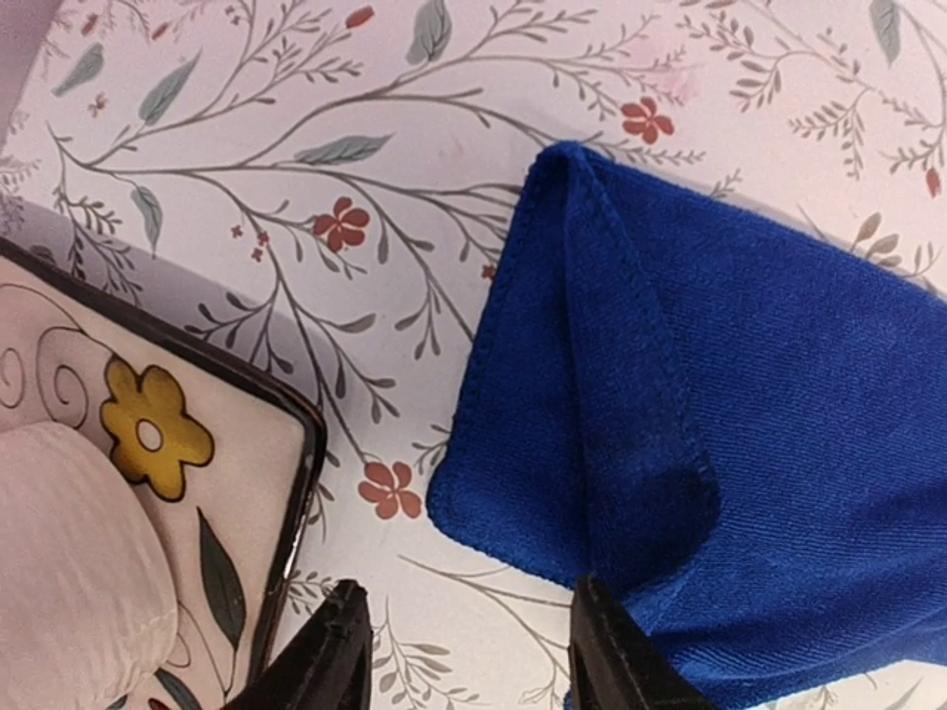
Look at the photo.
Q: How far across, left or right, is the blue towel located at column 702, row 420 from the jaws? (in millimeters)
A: right by 61
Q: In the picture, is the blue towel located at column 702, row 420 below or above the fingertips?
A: above
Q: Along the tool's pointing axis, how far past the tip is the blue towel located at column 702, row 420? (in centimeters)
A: 4.0
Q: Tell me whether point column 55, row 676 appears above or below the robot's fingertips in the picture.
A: below
